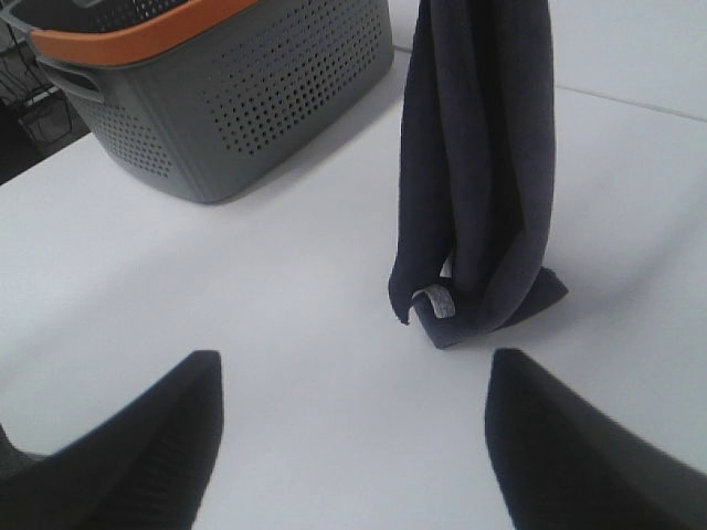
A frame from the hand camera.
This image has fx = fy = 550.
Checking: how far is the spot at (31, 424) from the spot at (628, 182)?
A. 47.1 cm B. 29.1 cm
A. 47.1 cm
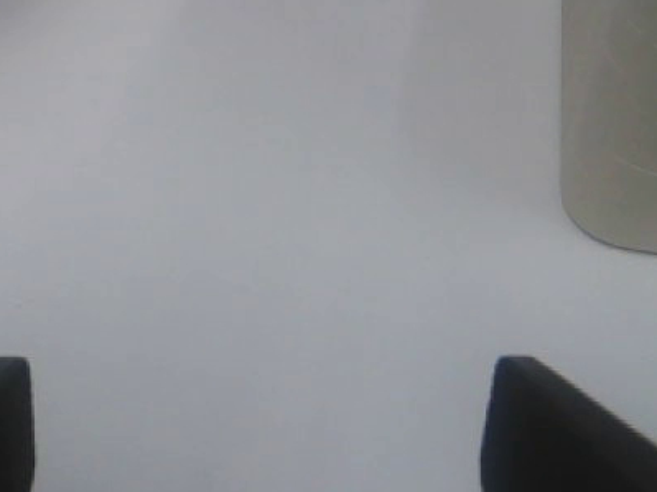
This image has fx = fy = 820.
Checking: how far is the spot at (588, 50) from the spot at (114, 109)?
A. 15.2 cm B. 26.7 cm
B. 26.7 cm
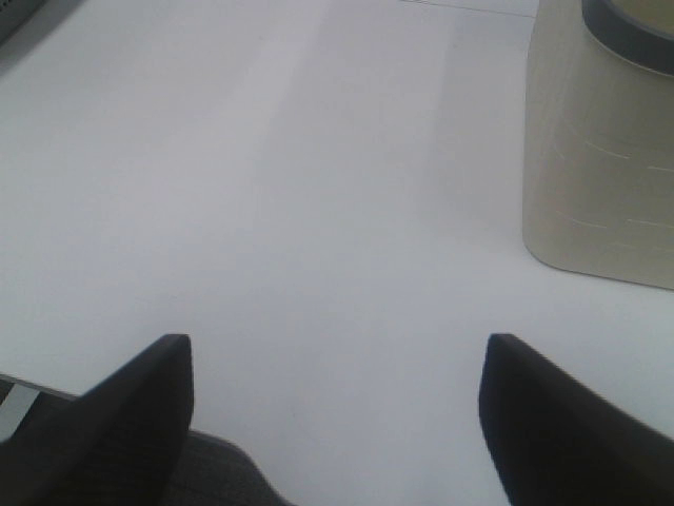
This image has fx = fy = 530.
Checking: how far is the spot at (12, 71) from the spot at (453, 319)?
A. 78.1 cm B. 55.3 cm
B. 55.3 cm
